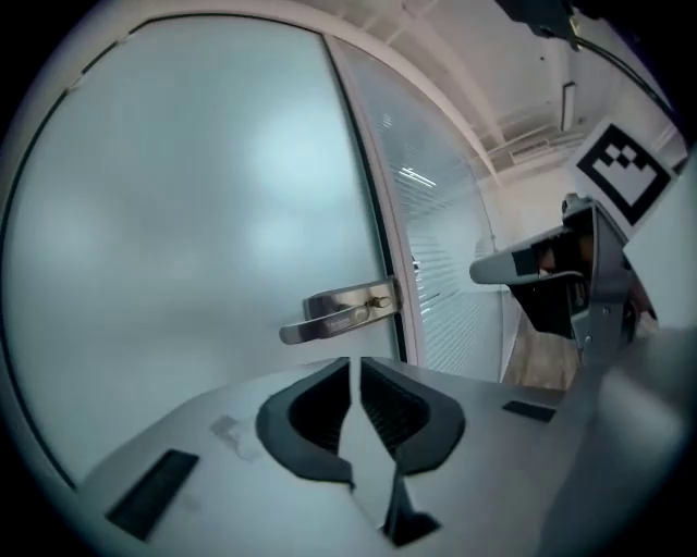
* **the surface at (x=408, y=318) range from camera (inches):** 12.9
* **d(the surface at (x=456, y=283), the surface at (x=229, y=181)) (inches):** 27.0
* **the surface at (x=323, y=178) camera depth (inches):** 10.8
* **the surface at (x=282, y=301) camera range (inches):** 8.6
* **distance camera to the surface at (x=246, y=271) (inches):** 7.7
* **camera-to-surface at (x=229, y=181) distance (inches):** 7.3
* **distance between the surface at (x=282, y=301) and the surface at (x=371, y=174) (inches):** 12.4
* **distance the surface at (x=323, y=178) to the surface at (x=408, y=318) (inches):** 12.7
